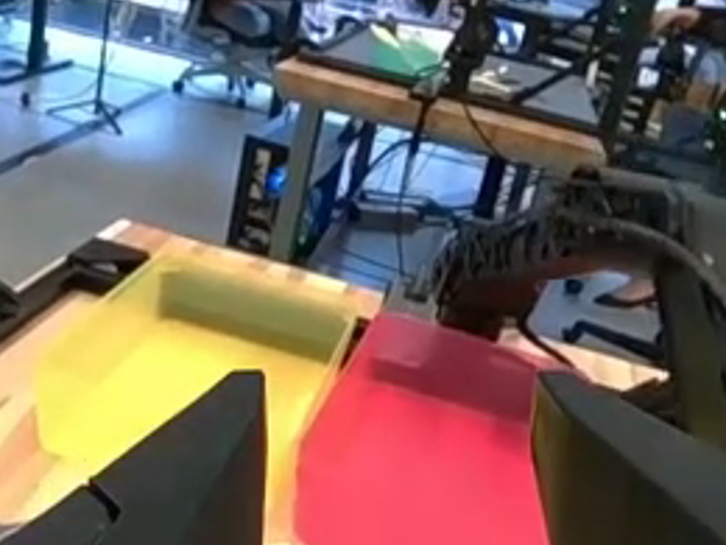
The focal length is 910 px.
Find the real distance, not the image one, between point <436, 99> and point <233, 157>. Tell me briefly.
Roughly 6.7 feet.
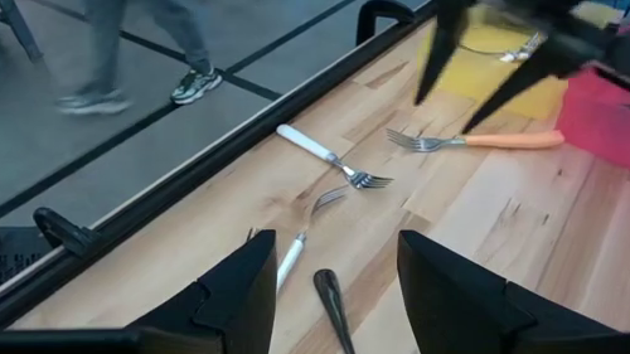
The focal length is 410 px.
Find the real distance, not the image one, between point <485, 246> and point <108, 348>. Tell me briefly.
Roughly 1.3 feet.
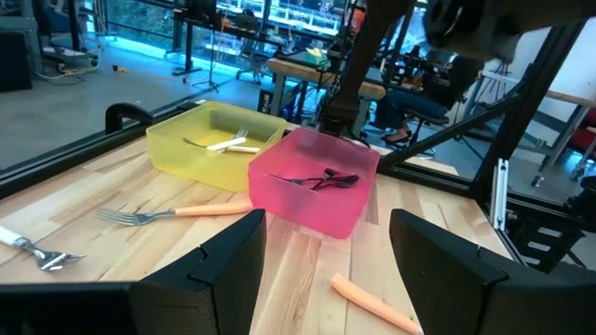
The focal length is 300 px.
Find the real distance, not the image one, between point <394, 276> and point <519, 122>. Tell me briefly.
Roughly 1.4 feet.
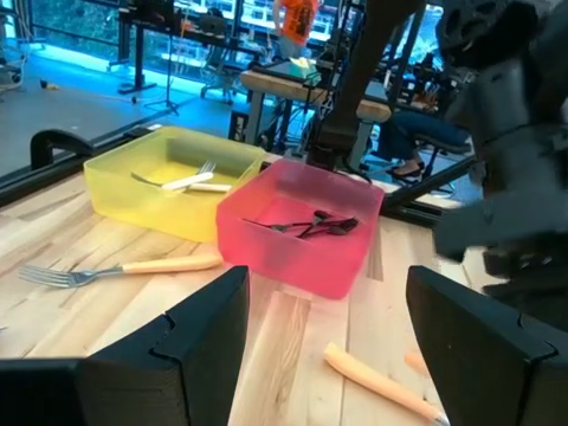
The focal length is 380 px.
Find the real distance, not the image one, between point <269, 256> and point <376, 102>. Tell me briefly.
Roughly 5.7 feet.
